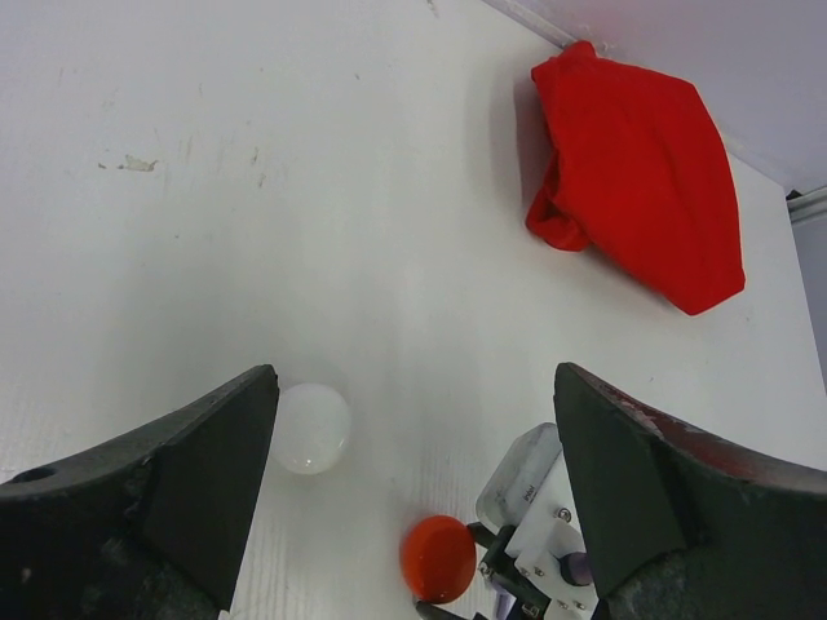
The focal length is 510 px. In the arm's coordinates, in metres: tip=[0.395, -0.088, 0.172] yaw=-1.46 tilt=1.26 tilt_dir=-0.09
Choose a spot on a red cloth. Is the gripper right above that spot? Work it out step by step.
Red cloth: pixel (638, 186)
Going straight down, the gripper lands at: (266, 423)
Offset right in the picture ~ 0.273 m
Offset up in the picture ~ 0.199 m
Picture right, in the arm's axes = (cos(yaw), sin(yaw)) = (cos(-1.46), sin(-1.46)) = (0.111, -0.994)
Picture up, in the arm's axes = (-sin(yaw), cos(yaw)) = (0.994, 0.111)
Move = offset right * picture right + offset up * picture up = 0.273 * (0.111, -0.994) + 0.199 * (0.994, 0.111) = (0.228, -0.249) m
Goal = tip + move = (0.395, -0.088) + (0.228, -0.249) = (0.623, -0.337) m
Distance to move = sqrt(0.228**2 + (-0.249)**2) = 0.338 m
Lined up (within 0.02 m)? 0.338 >= 0.02, so no
